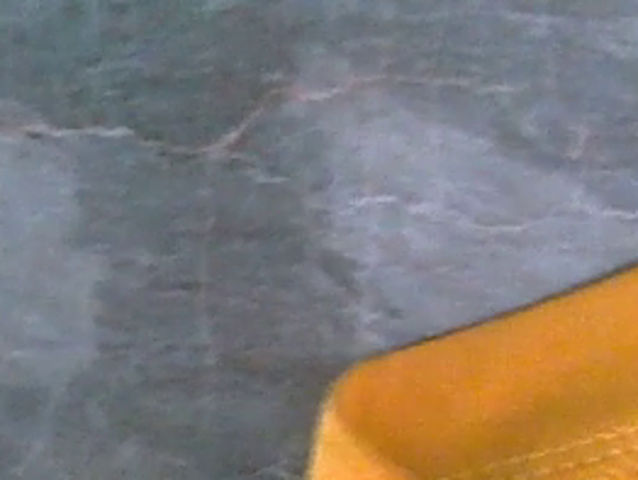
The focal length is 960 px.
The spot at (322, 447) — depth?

11.2 cm

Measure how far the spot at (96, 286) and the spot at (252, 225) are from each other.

2.0 cm

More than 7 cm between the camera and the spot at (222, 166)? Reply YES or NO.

YES

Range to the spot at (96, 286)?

11.0 cm

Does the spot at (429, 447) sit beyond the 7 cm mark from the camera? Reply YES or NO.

YES

